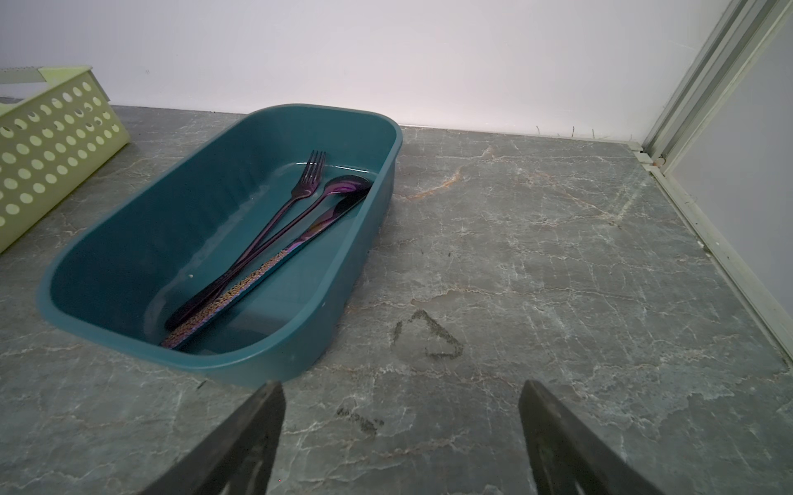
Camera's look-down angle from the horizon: 48 deg
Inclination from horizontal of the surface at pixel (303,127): 77 deg
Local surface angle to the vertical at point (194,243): 7 deg
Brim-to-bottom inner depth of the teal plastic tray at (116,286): 6.2 centimetres
